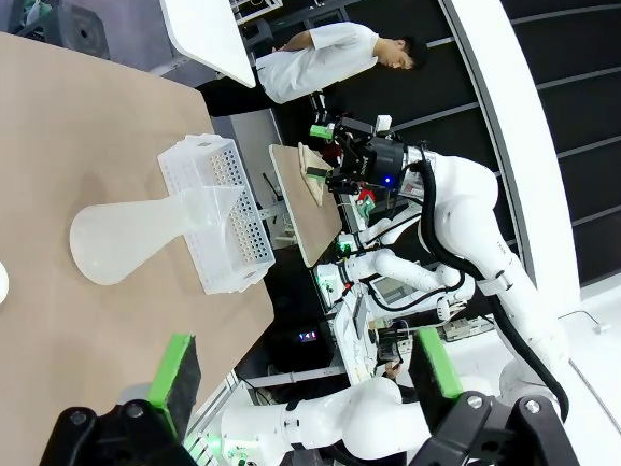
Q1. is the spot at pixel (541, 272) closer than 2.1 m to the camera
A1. no

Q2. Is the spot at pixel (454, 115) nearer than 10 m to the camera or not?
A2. yes

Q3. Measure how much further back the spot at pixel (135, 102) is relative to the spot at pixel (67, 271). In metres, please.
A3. Depth difference is 0.22 m.

